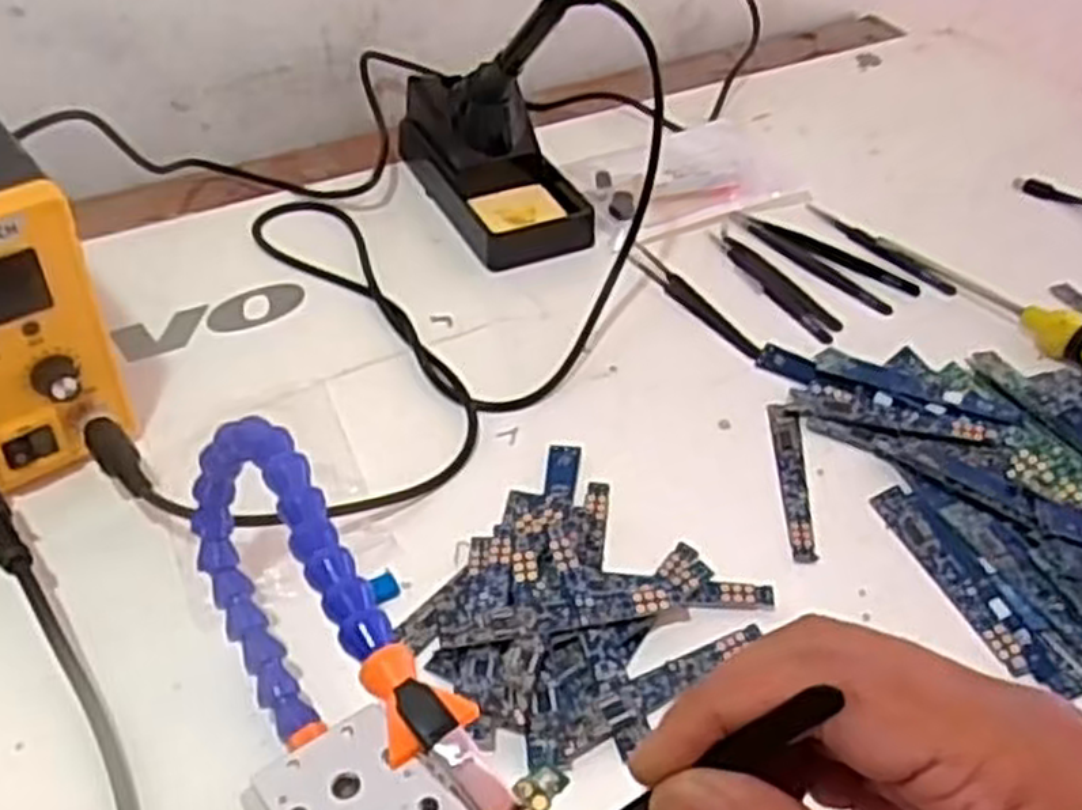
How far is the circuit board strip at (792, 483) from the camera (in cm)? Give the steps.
Opposite edges: (782, 405), (808, 563)
Actual size across the view ≈ 7.6 cm
Apparent size = √((808 - 782)² + (563 - 405)²) = 160 px
Focal length ≈ 1060 px
Depth = focal length × actual size / apparent size = 1060 × 7.6 / 160 = 50.4 cm
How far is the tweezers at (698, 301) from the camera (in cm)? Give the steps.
Opposite edges: (634, 252), (759, 357)
Actual size across the view ≈ 9.2 cm
Apparent size = √((759 - 634)² + (357 - 252)²) = 163 px
Depth = focal length × actual size / apparent size = 1060 × 9.2 / 163 = 59.8 cm
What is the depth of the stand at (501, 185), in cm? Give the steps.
Opposite edges: (421, 75), (535, 263)
Actual size across the view ≈ 13.6 cm
Apparent size = √((535 - 421)² + (263 - 75)²) = 220 px
Depth = focal length × actual size / apparent size = 1060 × 13.6 / 220 = 65.5 cm
